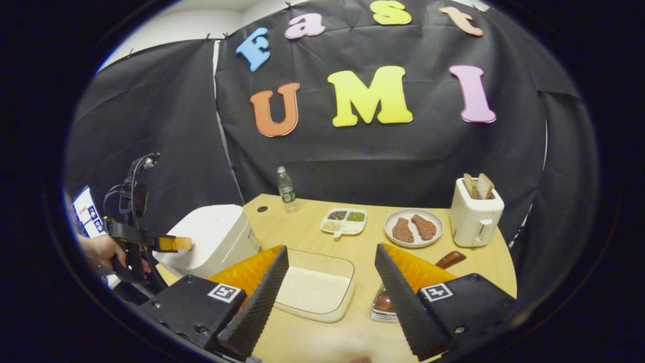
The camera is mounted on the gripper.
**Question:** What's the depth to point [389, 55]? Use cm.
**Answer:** Approx. 57.0 cm

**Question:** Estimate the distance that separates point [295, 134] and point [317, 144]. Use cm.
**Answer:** Approx. 13.3 cm

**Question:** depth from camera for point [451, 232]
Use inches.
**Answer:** Approx. 17.6 in

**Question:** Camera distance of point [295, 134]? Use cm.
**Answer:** Approx. 88.3 cm

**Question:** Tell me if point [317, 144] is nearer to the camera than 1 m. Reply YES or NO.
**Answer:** YES

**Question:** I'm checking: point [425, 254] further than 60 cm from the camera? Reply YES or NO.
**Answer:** NO

